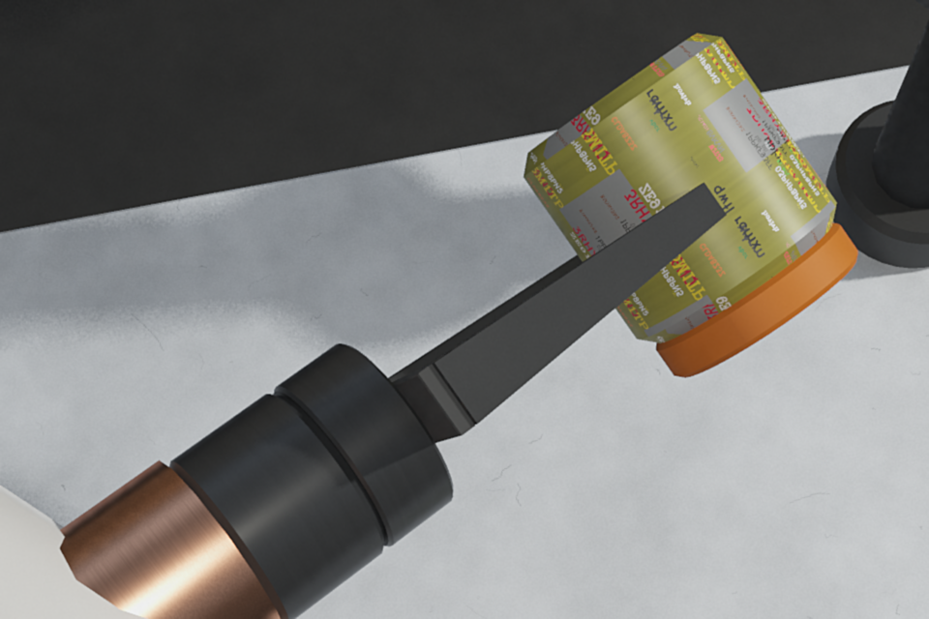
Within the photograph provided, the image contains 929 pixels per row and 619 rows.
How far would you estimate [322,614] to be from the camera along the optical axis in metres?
0.809

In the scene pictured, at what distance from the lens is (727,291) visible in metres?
0.589

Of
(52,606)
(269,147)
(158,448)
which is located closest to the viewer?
(52,606)

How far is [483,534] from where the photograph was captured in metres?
0.824

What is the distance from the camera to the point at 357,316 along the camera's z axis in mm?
867

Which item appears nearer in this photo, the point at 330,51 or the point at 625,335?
the point at 625,335

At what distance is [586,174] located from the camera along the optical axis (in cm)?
59.4

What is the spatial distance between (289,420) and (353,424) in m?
0.020

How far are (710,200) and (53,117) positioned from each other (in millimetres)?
1323

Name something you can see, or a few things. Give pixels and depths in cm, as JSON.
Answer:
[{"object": "jar", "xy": [666, 159], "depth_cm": 58.5}]

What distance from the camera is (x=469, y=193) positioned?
89.2 cm

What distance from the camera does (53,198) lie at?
69.45 inches

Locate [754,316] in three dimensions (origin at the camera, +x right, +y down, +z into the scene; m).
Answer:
(0.095, 0.002, 0.592)

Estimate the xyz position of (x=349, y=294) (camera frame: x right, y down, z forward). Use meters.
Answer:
(-0.055, -0.007, 0.871)

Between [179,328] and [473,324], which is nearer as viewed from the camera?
[473,324]

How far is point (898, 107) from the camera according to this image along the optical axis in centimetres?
80.5

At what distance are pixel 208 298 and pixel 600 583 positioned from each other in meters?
0.232

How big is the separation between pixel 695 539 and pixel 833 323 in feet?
0.420
